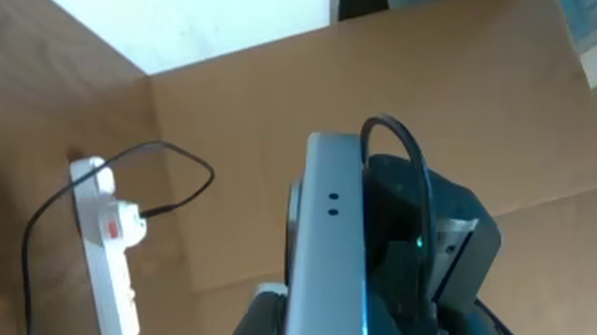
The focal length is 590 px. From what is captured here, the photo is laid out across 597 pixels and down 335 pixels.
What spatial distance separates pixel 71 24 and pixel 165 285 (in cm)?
40.9

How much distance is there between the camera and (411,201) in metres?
0.245

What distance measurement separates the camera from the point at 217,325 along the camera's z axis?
1.057 meters

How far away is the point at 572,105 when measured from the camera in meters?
1.014

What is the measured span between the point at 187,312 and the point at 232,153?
28.4 cm

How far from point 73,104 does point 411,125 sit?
57.4cm

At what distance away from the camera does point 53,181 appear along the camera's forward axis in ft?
2.033

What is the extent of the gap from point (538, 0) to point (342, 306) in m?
1.090

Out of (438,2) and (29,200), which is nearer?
(29,200)

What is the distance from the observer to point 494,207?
3.339 ft

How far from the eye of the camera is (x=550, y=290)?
1001mm

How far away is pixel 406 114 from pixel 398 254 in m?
0.819

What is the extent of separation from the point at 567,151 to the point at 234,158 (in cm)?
58.6

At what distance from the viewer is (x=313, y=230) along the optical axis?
0.096 meters

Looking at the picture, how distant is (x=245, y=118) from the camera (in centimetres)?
107.7

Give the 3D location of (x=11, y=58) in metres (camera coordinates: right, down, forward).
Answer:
(-0.287, -0.109, 0.585)

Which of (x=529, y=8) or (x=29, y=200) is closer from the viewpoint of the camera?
(x=29, y=200)

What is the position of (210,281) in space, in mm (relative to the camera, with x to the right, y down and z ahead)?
(-155, 200, 1066)

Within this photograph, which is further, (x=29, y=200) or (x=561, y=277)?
(x=561, y=277)

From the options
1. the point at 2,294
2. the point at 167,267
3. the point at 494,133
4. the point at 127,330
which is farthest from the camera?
the point at 494,133

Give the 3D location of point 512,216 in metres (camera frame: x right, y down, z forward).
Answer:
(0.369, 0.083, 1.014)

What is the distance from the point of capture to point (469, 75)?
103.4 cm

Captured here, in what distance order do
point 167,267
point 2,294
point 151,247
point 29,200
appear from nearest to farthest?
1. point 2,294
2. point 29,200
3. point 151,247
4. point 167,267
